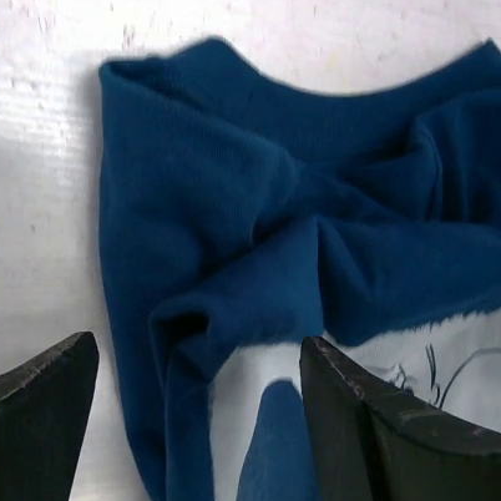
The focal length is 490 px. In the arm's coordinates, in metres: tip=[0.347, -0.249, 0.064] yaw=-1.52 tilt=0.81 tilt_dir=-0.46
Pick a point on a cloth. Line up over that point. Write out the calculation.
Cloth: at (277, 214)
Spot straight below the gripper: (186, 340)
Offset right in the picture ≈ 0.046 m
Offset up in the picture ≈ 0.038 m
Picture right, in the arm's axes = (cos(yaw), sin(yaw)) = (cos(-1.52), sin(-1.52)) = (0.051, -0.999)
Picture up, in the arm's axes = (-sin(yaw), cos(yaw)) = (0.999, 0.051)
Move = offset right × picture right + offset up × picture up = 0.046 × (0.051, -0.999) + 0.038 × (0.999, 0.051) = (0.040, -0.044) m
Goal = tip + move = (0.347, -0.249) + (0.040, -0.044) = (0.387, -0.293) m
Distance to move = √(0.040² + (-0.044)²) = 0.059 m
Lined up to begin with (within 0.02 m)? 0.059 ≥ 0.02, so no
